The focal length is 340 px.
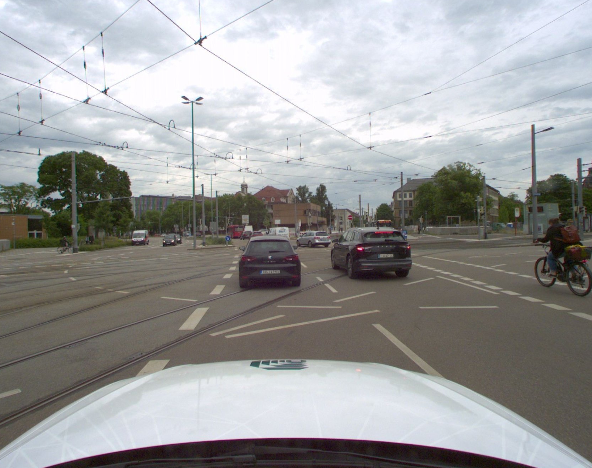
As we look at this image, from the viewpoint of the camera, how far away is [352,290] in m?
8.77

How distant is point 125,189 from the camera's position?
72.3 meters

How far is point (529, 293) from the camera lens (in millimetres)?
7982

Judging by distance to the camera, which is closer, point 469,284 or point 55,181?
point 469,284

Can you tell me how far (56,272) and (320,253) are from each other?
1441 cm

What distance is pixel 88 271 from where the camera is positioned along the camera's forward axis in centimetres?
1417

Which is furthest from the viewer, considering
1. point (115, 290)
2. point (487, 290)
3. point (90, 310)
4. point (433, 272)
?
point (433, 272)

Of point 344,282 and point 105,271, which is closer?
point 344,282

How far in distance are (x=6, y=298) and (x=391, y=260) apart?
404 inches

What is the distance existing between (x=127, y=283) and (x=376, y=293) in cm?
773

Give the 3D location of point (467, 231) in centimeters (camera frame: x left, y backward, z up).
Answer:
(-2864, -6028, 46)

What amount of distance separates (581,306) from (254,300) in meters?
6.30

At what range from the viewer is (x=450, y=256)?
1840 centimetres

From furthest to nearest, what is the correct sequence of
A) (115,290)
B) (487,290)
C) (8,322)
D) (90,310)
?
(115,290) > (487,290) > (90,310) > (8,322)

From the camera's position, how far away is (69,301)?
25.3ft

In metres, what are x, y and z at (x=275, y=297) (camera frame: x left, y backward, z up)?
(0.53, -8.32, -1.52)

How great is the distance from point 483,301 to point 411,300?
1.36 metres

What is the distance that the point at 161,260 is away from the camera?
64.9 ft

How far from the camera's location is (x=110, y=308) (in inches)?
272

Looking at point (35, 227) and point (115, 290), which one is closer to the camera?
point (115, 290)

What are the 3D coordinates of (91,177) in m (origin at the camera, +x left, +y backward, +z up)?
(42.22, -67.81, 11.40)

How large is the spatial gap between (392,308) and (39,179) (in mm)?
82885

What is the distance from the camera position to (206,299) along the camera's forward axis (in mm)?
8025
